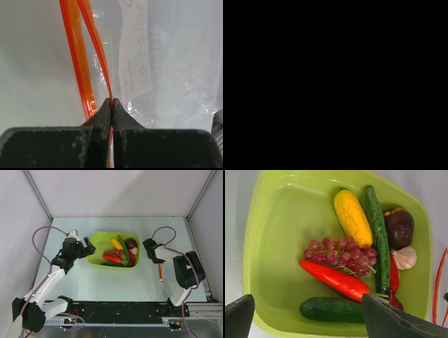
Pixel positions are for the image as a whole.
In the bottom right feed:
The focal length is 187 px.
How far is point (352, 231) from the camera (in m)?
0.352
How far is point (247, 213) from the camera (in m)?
0.299
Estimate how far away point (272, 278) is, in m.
0.310
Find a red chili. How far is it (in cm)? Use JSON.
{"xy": [393, 276], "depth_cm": 39.7}
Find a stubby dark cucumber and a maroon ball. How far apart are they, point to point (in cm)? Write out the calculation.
Stubby dark cucumber: at (327, 309), depth ≈ 30.6 cm
Maroon ball: at (398, 227), depth ≈ 36.8 cm
Offset across the image ≈ 21.0 cm
Depth offset = 36.8 − 30.6 = 6.2 cm
Total distance = √(offset across the image² + depth offset²) = √(21.0² + 6.2²) = 21.9 cm
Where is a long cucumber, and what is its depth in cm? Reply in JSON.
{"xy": [380, 235], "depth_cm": 35.7}
